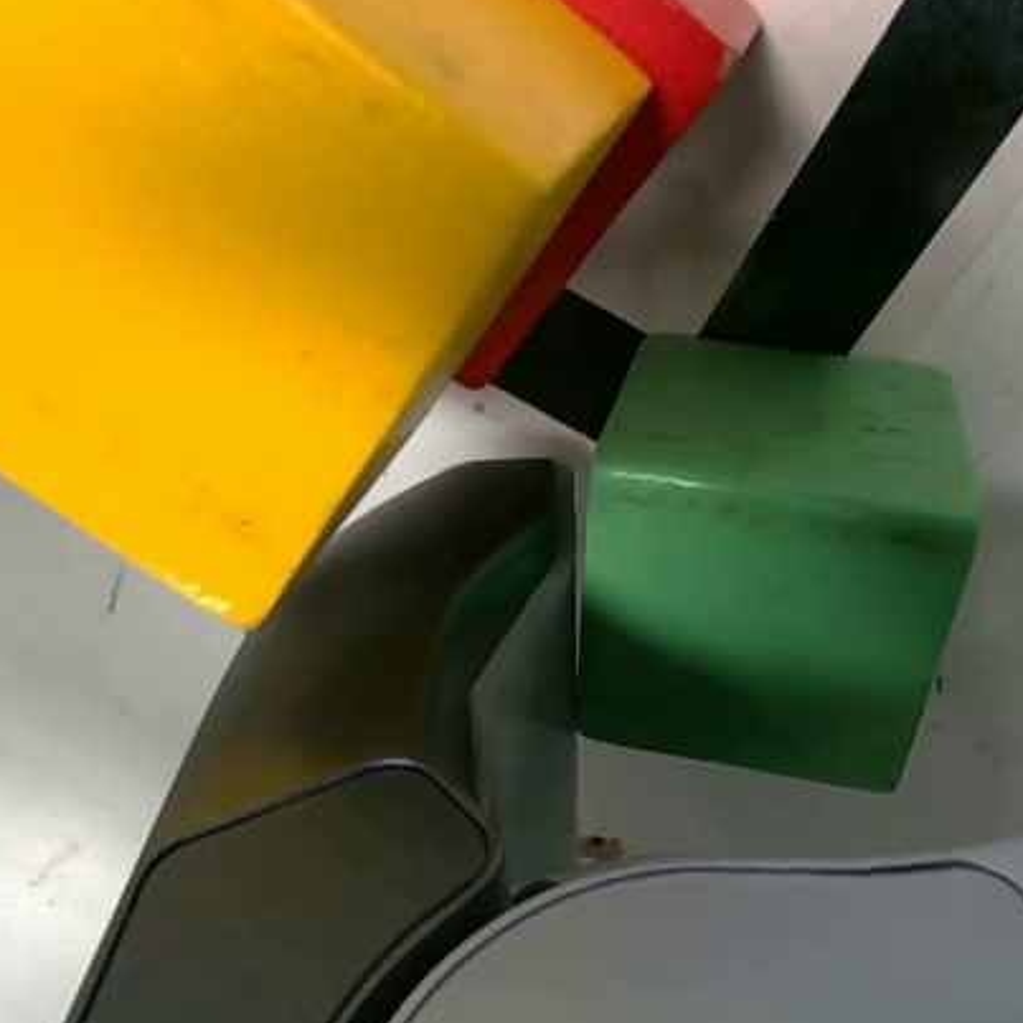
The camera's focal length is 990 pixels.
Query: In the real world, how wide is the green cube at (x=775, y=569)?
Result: roughly 36 millimeters
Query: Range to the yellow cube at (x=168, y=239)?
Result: roughly 56 millimeters
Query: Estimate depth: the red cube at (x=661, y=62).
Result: roughly 79 millimeters
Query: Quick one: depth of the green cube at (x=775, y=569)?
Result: roughly 97 millimeters
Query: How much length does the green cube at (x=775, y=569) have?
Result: roughly 51 millimeters
